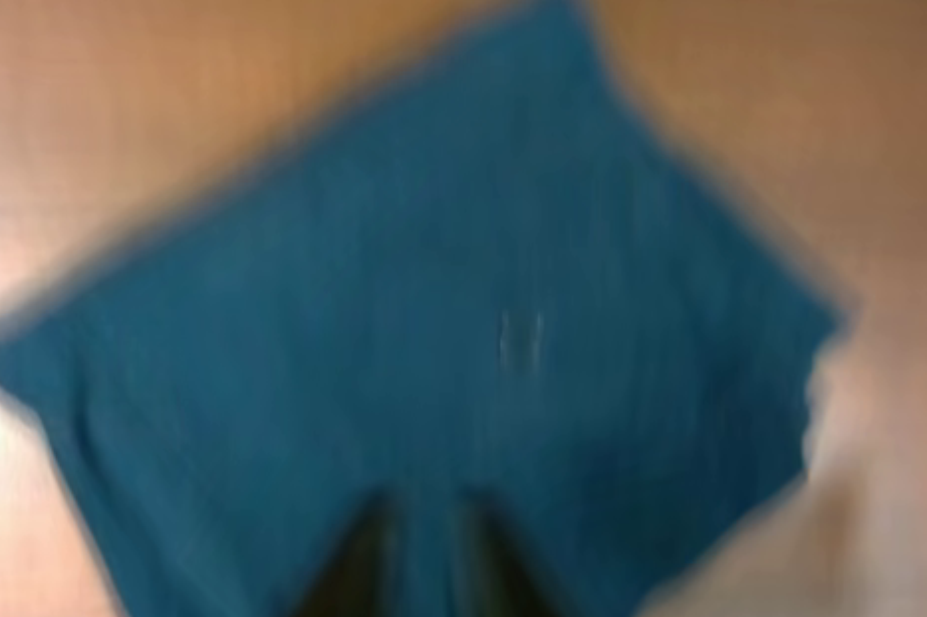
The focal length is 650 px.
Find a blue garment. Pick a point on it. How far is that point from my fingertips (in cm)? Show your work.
Where the fingertips would meet: at (425, 515), depth ≈ 9.5 cm
Blue garment: at (473, 312), depth ≈ 29.1 cm
Forward = object depth − fingertip depth = 29.1 − 9.5 = 19.6 cm
Right of the fingertips ≈ 2.0 cm
Down from the fingertips ≈ -2.2 cm
Distance = √(forward² + right² + down²) = √(19.6² + 2.0² + (-2.2)²) = 19.8 cm
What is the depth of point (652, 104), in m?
0.331
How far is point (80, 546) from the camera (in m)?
0.245
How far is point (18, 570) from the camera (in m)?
0.240
